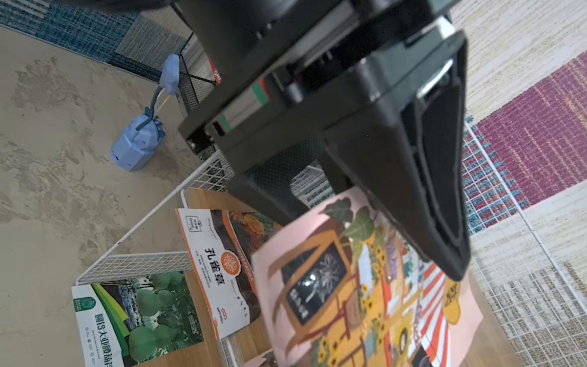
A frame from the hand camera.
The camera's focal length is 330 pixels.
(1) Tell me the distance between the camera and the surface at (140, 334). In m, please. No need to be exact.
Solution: 0.45 m or so.
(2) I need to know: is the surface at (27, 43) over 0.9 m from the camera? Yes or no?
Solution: no
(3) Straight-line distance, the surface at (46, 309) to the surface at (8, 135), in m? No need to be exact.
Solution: Roughly 0.25 m in a straight line.
